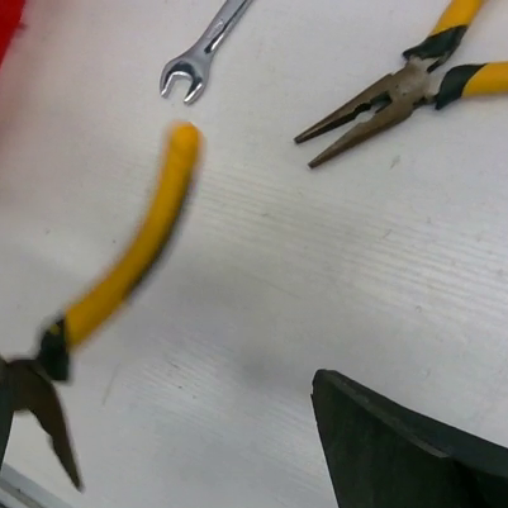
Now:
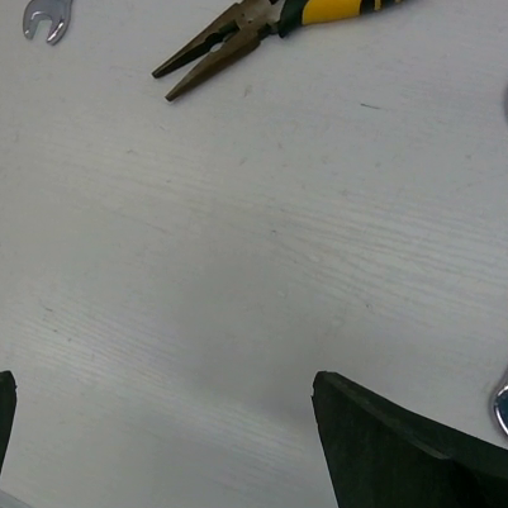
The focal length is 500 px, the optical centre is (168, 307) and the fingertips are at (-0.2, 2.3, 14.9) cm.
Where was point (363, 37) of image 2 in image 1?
out of view
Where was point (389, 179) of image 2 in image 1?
out of view
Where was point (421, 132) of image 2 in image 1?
out of view
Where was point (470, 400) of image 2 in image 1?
out of view
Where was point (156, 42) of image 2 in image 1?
[299, 107]
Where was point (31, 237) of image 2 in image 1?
[159, 292]
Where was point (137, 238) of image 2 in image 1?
[270, 303]
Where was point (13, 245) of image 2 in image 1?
[140, 298]
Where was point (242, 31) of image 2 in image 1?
[396, 103]
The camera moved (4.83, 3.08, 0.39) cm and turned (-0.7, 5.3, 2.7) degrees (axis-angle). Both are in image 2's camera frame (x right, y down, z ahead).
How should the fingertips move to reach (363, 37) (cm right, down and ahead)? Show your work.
In image 1: out of view, so can't triangulate
Estimated depth ~ 24.6 cm
Right of the camera ~ 9.7 cm
Down from the camera ~ -13.4 cm
Offset = (right, down, depth) - fingertips = (9.7, -13.4, 24.6) - (-0.2, 2.3, 14.9) = (9.9, -15.7, 9.7) cm
Between the fingers? no
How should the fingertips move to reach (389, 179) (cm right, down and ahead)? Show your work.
In image 1: out of view, so can't triangulate
Estimated depth ~ 24.1 cm
Right of the camera ~ 10.8 cm
Down from the camera ~ -6.2 cm
Offset = (right, down, depth) - fingertips = (10.8, -6.2, 24.1) - (-0.2, 2.3, 14.9) = (11.0, -8.5, 9.2) cm
Between the fingers? no
